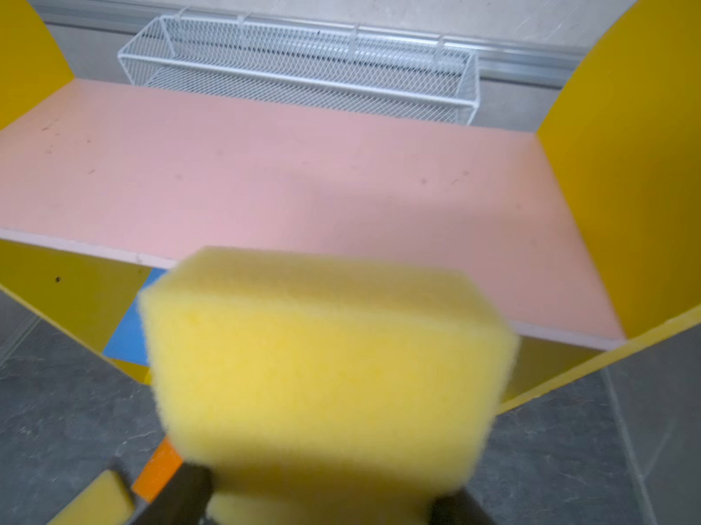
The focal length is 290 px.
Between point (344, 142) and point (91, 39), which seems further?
point (91, 39)

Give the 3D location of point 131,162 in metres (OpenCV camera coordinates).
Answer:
(-0.180, -0.077, 0.222)

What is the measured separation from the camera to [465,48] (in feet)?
1.191

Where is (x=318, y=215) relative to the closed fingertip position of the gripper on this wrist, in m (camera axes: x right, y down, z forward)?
(-0.011, -0.081, 0.115)

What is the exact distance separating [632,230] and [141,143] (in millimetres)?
352

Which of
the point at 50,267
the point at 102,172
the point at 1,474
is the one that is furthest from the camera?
the point at 1,474

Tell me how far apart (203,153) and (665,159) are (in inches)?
11.65

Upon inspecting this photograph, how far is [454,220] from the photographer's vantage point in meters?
0.219

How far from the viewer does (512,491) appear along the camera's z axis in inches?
19.10

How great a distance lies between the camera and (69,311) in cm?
32.6

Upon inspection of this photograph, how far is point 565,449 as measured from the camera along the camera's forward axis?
53.1 centimetres

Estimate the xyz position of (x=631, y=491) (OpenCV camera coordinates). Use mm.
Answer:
(427, 329, 510)

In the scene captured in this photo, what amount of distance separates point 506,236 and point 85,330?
0.491 meters

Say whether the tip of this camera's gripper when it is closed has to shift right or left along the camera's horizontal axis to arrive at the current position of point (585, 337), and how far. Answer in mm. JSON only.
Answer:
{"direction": "right", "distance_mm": 140}

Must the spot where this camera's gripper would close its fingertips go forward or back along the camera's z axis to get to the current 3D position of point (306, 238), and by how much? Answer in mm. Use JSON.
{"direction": "forward", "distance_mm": 102}

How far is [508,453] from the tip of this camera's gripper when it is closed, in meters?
0.554

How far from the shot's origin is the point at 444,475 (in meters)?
0.066

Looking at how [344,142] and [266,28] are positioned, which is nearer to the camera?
[344,142]

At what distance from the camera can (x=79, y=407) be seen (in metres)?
0.461

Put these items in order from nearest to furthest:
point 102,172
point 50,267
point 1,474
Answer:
point 102,172 → point 50,267 → point 1,474

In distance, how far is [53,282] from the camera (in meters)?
0.299

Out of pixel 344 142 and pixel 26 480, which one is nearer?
pixel 344 142

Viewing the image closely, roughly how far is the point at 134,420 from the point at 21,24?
1.699ft

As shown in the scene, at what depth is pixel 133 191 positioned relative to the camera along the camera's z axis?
203 mm

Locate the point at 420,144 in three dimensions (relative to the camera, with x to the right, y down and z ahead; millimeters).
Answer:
(59, -98, 270)

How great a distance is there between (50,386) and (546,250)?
0.754m

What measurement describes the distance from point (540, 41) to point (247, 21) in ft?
1.170
